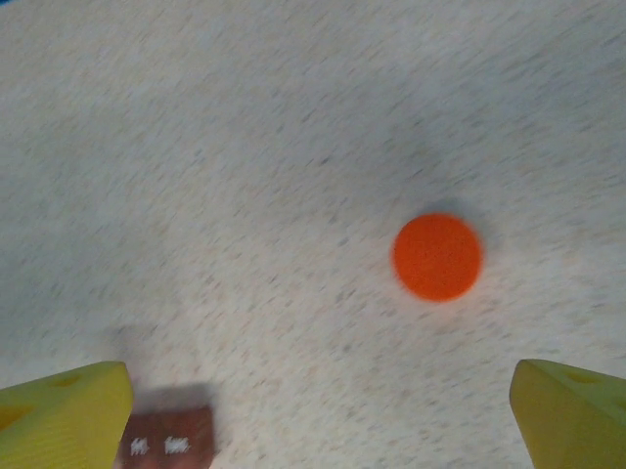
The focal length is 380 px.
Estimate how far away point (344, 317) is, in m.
0.243
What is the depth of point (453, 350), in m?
0.219
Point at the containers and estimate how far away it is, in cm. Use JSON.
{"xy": [168, 446], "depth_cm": 23.6}
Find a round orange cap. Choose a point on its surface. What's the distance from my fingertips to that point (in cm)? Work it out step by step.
Where the fingertips would meet: at (320, 380), depth ≈ 9.3 cm
Round orange cap: at (436, 255), depth ≈ 21.8 cm
Ahead = object depth - fingertip depth = 21.8 - 9.3 = 12.5 cm
Right of the fingertips ≈ 6.8 cm
Down from the fingertips ≈ -2.5 cm
Straight-line distance = √(ahead² + right² + down²) = √(12.5² + 6.8² + (-2.5)²) = 14.4 cm
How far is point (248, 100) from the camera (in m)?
0.305
